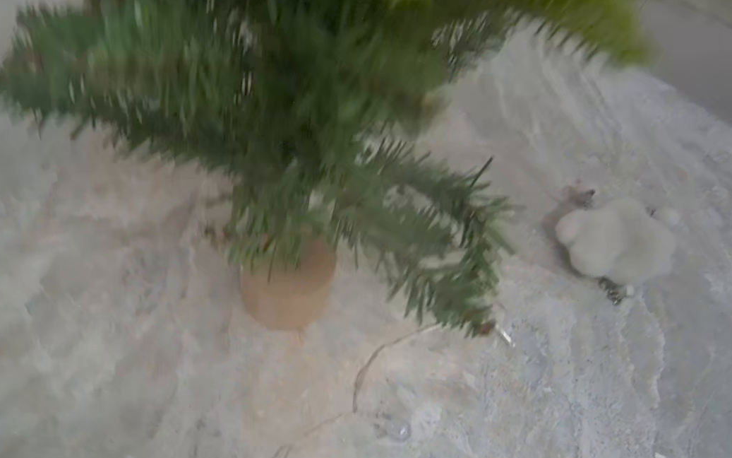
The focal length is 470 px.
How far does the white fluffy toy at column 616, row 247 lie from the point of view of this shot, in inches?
18.2

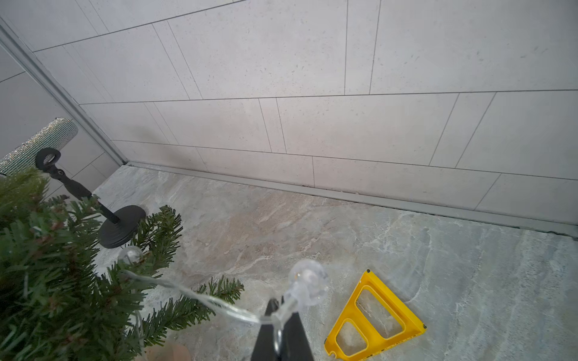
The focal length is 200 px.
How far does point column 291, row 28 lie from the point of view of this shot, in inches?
11.2

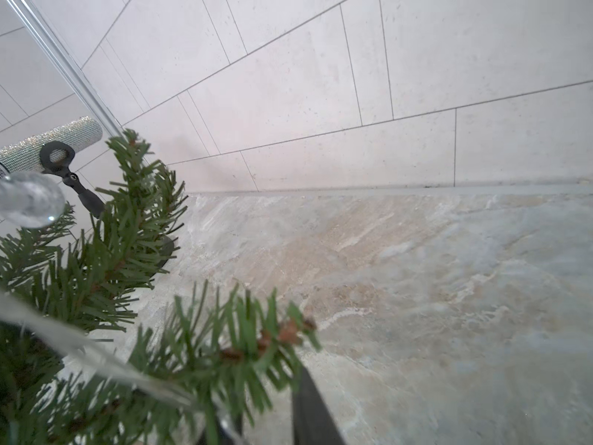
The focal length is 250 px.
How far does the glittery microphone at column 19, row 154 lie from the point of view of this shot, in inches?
11.0

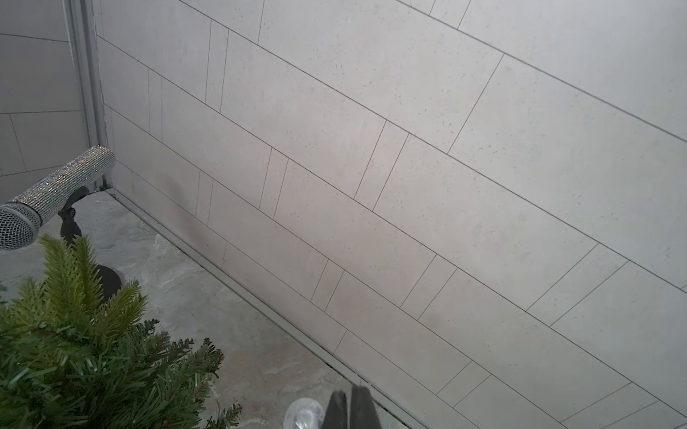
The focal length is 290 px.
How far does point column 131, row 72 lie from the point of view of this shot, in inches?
24.6

